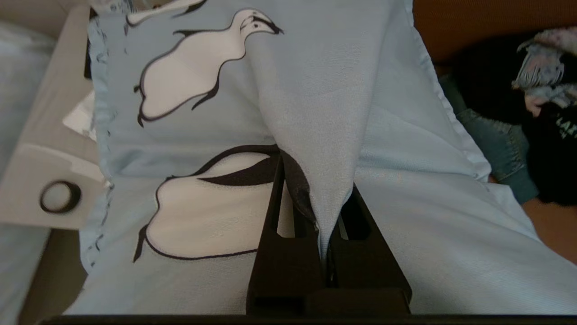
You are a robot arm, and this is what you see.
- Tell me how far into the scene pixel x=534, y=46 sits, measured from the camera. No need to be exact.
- 49 centimeters
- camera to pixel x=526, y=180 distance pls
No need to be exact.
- 50 centimeters
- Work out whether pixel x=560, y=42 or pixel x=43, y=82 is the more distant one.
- pixel x=43, y=82
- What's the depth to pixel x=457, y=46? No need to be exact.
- 55 centimeters
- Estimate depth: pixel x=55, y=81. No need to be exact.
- 57 centimeters
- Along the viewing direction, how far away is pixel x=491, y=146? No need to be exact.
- 52 centimeters
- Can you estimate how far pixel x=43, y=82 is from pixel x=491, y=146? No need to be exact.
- 86 centimeters
